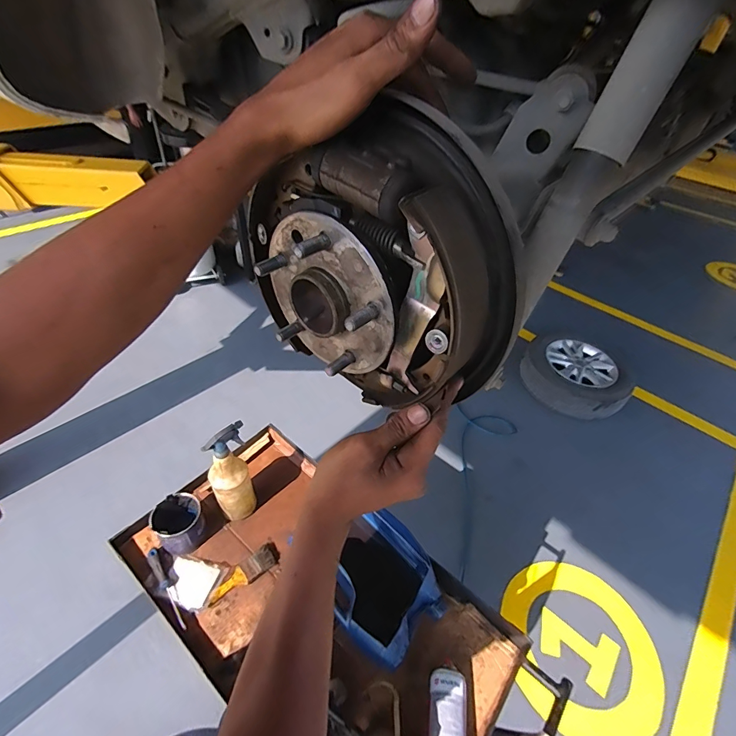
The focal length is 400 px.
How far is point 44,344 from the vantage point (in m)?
0.251

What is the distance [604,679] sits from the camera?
1442mm

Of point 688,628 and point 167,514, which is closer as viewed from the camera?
point 167,514

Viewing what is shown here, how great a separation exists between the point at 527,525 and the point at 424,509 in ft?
1.833

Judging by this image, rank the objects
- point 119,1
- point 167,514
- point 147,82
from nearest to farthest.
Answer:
point 119,1, point 147,82, point 167,514

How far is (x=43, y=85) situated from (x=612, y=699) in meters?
2.201

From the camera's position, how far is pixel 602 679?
1440 millimetres

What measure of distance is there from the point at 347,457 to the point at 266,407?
77.60 inches

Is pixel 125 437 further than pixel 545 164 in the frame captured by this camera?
Yes

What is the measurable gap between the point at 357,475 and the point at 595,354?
264.9 cm

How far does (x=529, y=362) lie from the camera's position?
2.452m

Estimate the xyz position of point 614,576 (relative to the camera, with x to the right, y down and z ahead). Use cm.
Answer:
(113.5, 95.9, 182.2)

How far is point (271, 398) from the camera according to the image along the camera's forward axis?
88.47 inches

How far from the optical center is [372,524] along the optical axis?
938mm

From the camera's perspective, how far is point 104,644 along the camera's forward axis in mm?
1403

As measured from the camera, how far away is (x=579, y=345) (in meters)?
2.579

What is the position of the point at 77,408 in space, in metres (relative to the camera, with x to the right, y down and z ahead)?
(-1.494, 0.207, 2.039)

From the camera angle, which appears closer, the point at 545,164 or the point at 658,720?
the point at 545,164

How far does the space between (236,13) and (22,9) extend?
0.854ft

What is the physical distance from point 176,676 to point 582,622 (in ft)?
4.994

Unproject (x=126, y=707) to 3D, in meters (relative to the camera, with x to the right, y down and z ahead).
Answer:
(-0.789, 1.111, 1.295)

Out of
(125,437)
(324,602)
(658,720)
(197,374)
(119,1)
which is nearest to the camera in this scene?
(324,602)

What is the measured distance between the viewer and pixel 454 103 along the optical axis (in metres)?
0.664
